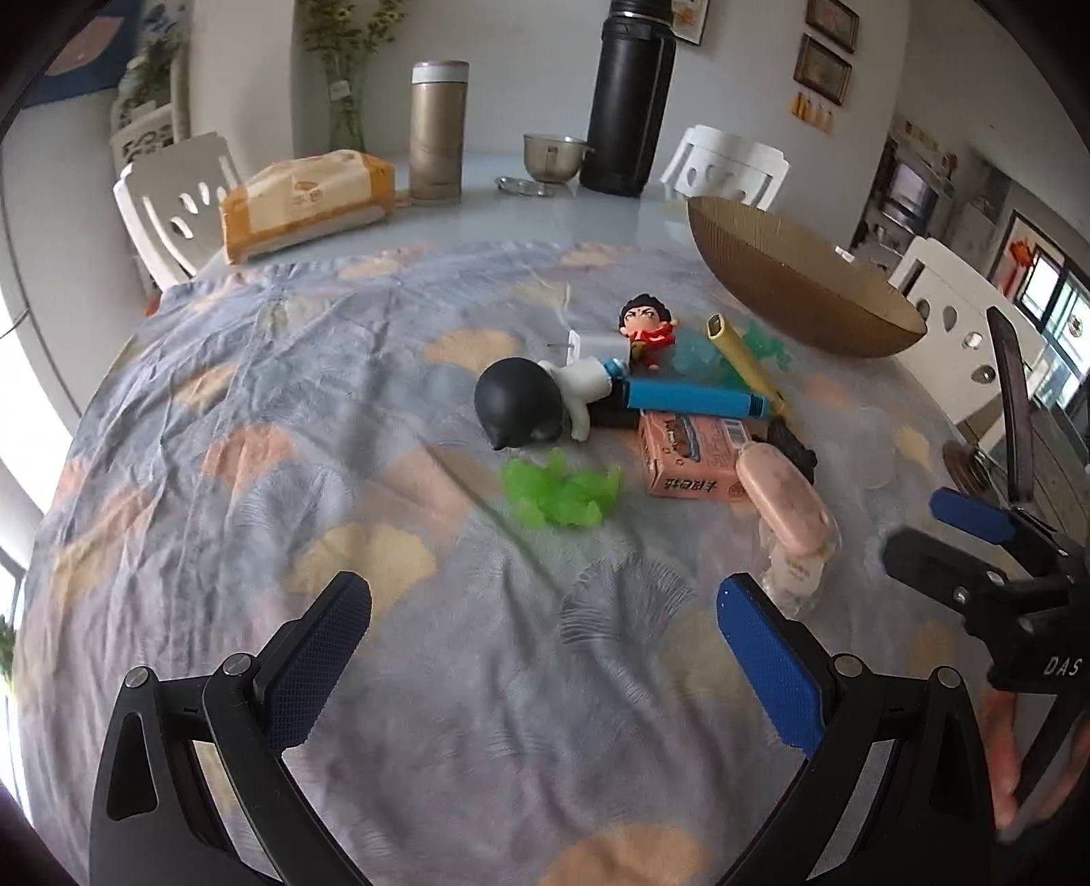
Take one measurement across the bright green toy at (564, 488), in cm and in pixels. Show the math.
Physical size ~ 4.6 cm
Edge pixels: (504, 490), (621, 487)
Size in pixels = sqrt((621 - 504)**2 + (490 - 487)**2) = 117 px
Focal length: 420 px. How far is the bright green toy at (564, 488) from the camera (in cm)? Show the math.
Depth = focal length * physical size / size in pixels = 420 * 4.6 / 117 = 16.5 cm
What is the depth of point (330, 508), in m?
0.156
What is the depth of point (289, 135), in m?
0.526
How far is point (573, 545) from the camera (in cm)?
16.1
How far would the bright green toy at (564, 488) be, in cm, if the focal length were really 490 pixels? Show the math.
Depth = focal length * physical size / size in pixels = 490 * 4.6 / 117 = 19.3 cm
